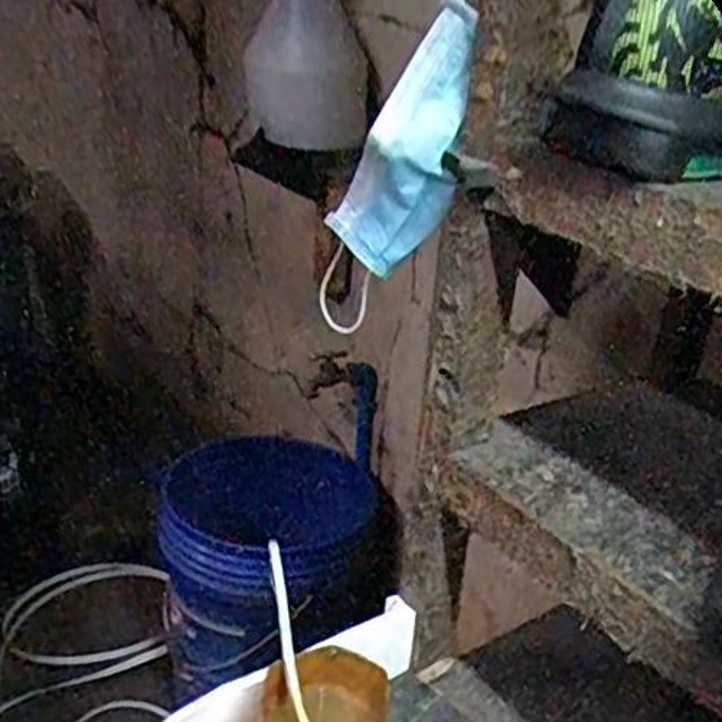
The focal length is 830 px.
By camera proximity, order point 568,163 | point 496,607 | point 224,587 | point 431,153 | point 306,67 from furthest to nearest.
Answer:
point 224,587 → point 306,67 → point 496,607 → point 431,153 → point 568,163

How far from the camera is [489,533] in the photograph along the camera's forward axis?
0.510 meters

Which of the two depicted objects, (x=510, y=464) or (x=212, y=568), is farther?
(x=212, y=568)

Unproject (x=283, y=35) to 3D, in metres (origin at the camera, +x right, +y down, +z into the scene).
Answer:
(-0.088, -0.378, 1.009)

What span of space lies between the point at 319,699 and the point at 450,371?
0.227 m

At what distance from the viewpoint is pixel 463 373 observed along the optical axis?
519 mm

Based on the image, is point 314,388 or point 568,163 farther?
point 314,388

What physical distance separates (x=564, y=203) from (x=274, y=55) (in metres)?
0.693

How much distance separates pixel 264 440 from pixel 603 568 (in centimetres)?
81.9

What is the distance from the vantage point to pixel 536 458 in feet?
1.779

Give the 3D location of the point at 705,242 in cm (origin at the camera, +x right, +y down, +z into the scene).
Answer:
(15.3, -5.3, 35.8)

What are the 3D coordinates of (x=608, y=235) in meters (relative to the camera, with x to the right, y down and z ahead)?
(0.123, -0.062, 0.403)

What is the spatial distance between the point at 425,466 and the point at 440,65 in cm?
24.9

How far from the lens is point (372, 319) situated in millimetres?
1126

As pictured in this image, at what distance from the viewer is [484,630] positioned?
0.666m

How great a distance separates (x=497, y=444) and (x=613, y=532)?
11.0cm

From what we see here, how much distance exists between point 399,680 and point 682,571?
254mm

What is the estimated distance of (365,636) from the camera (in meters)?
0.583

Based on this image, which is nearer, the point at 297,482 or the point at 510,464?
the point at 510,464

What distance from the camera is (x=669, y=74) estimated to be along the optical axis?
0.367 metres

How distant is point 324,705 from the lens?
523 mm

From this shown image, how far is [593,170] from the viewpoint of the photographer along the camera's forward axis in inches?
15.79

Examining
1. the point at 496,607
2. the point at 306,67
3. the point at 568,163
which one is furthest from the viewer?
the point at 306,67
